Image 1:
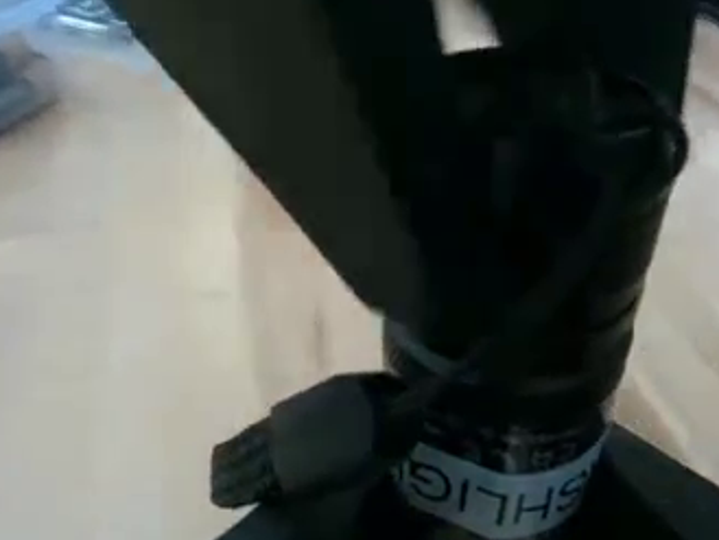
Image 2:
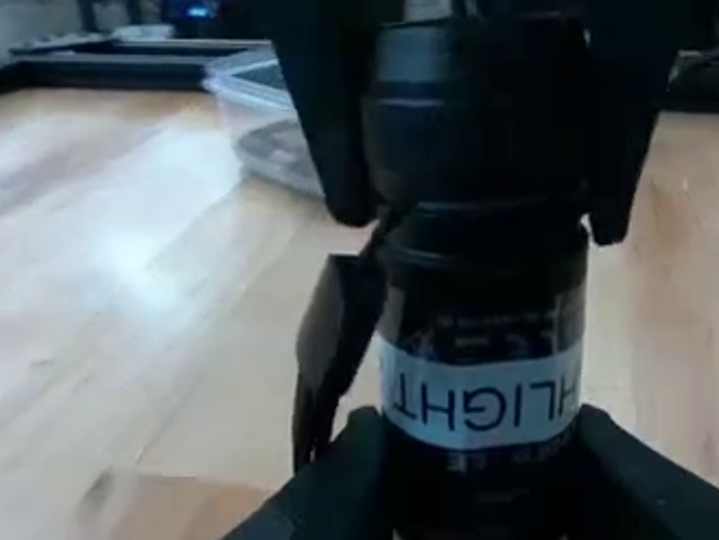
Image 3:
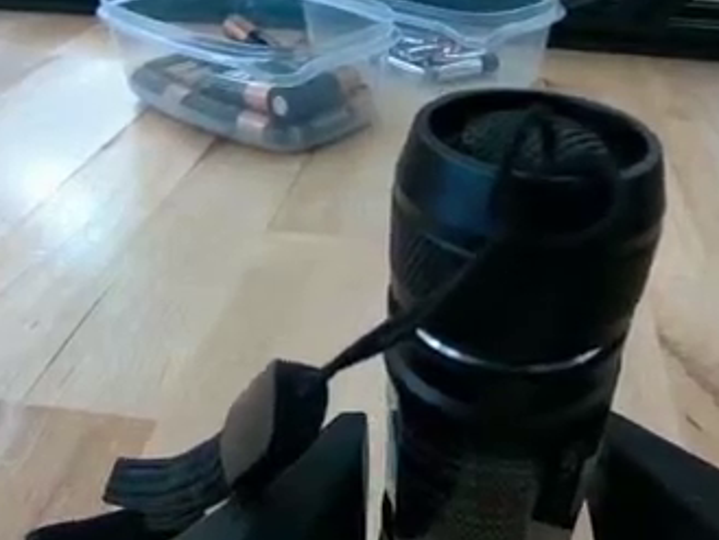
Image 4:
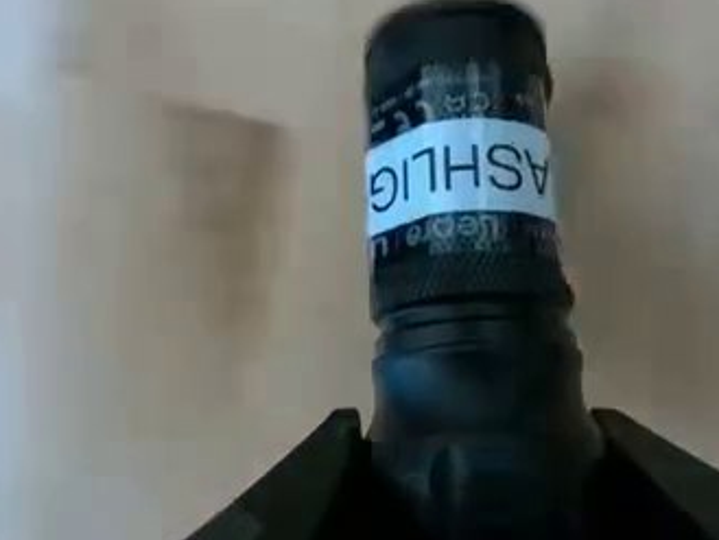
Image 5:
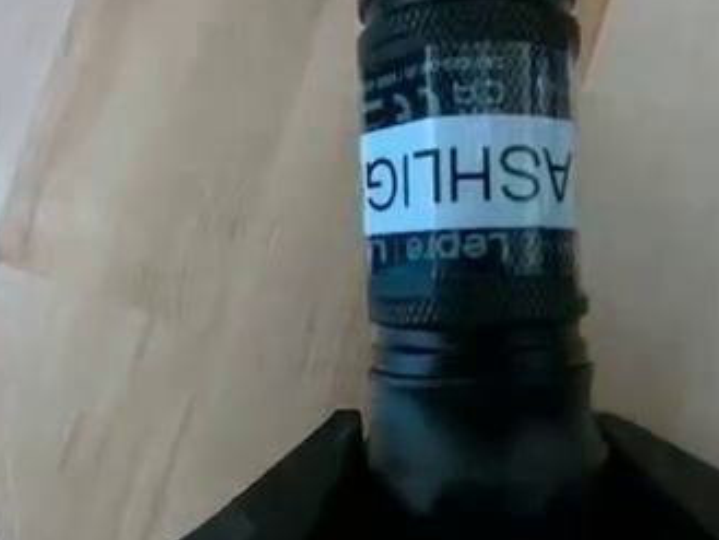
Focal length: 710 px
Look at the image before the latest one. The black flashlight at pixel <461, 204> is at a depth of 3 in.
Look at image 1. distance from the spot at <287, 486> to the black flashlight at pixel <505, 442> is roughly 1 in
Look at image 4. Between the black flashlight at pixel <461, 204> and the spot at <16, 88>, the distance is 4 in.
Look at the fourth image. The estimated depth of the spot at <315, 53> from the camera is 5 in.
